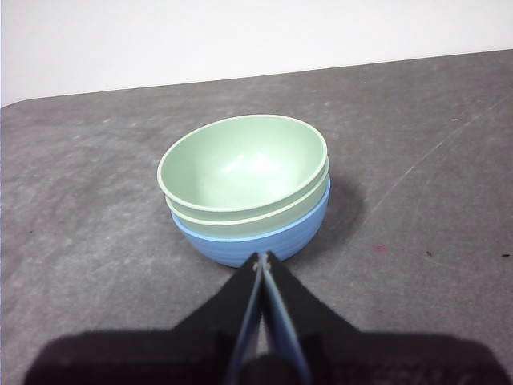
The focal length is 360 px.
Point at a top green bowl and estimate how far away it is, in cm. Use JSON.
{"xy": [239, 168], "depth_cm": 37.2}
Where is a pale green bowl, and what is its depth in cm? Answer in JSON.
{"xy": [278, 218], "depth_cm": 25.1}
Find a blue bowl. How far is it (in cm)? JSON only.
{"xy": [285, 241], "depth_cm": 26.4}
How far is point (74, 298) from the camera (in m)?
0.31
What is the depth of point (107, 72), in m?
0.84
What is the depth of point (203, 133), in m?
0.34
